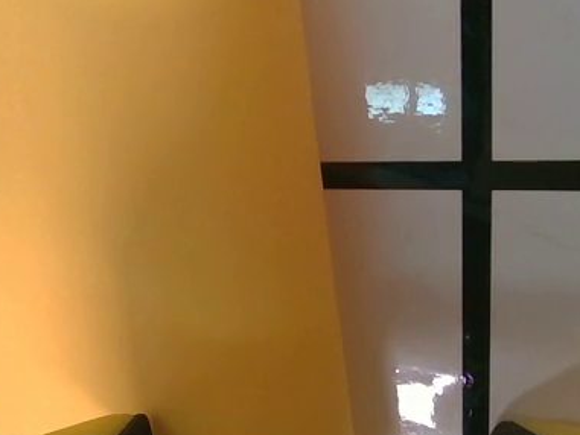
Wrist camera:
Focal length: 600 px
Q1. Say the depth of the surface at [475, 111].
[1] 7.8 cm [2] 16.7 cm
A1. 1

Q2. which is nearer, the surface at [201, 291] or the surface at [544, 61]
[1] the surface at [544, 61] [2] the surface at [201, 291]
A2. 1

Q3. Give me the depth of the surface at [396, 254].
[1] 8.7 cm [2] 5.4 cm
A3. 1

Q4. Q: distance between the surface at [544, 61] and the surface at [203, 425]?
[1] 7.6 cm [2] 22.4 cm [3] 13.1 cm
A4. 1

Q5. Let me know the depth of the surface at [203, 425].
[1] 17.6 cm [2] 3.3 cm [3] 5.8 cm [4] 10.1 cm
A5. 4

